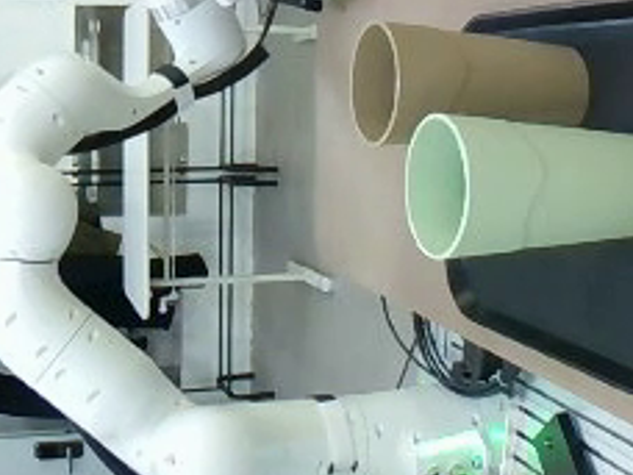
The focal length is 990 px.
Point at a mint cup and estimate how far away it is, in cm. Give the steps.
Pixel: (492, 184)
Endpoints: (539, 126), (539, 245)
Span in the image = 245 - 126 = 119 px
Actual span ≈ 7.2 cm
Depth = focal length · actual span / span in the image = 990 · 7.2 / 119 = 59.9 cm
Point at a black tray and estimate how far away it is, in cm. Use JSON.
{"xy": [598, 306], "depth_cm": 69.4}
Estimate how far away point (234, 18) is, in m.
1.23
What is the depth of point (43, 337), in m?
1.01
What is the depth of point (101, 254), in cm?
411.5
